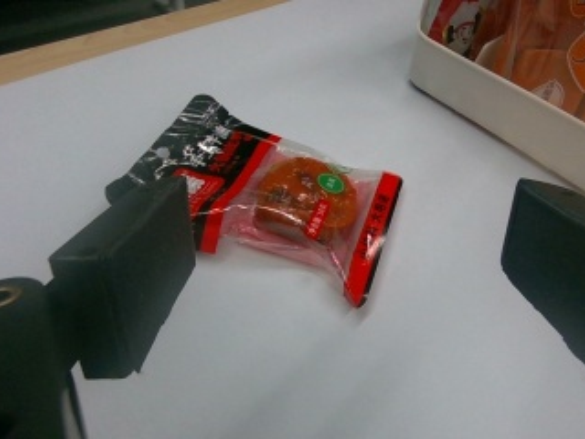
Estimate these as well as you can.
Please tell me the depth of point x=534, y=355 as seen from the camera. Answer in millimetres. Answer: 200 mm
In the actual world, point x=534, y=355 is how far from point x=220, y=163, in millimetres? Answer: 214 mm
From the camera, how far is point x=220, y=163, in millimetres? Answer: 259 mm
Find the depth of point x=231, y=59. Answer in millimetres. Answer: 359 mm
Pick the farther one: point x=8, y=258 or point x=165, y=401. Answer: Point x=8, y=258
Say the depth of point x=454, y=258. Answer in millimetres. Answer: 236 mm
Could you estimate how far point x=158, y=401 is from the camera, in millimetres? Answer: 174 mm
